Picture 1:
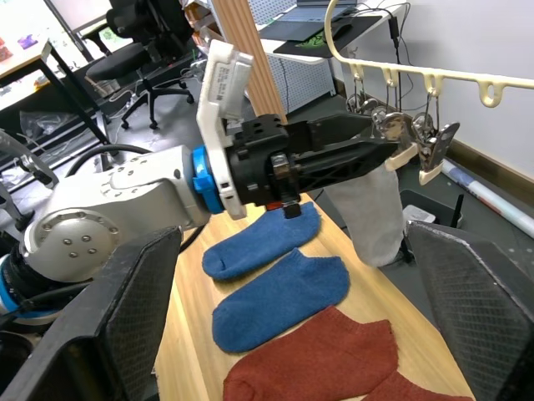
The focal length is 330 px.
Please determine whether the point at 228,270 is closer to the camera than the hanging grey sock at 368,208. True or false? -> false
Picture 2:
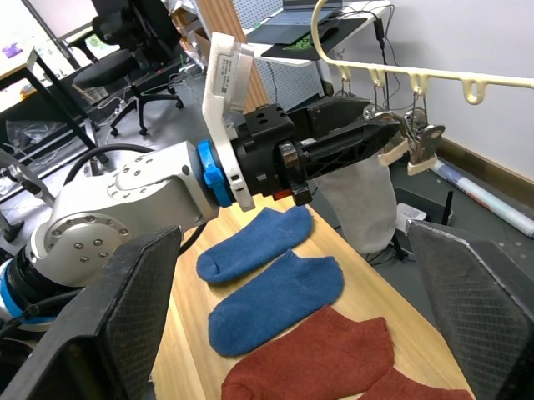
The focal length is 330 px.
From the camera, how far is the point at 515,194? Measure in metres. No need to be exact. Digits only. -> 1.02
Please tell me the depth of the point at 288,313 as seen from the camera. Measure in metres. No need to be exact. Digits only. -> 0.38
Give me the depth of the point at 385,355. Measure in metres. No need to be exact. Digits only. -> 0.31
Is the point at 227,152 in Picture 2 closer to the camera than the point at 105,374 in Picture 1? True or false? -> false
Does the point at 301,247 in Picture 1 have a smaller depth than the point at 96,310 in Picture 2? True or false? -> false
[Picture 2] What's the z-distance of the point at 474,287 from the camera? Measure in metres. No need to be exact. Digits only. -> 0.07
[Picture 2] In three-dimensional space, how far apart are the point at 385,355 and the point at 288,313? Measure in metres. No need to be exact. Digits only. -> 0.11
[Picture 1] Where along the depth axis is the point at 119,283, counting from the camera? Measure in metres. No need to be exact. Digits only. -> 0.07
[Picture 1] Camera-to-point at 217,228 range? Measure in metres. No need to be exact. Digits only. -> 0.53
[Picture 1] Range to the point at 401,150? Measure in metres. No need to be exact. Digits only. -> 0.24
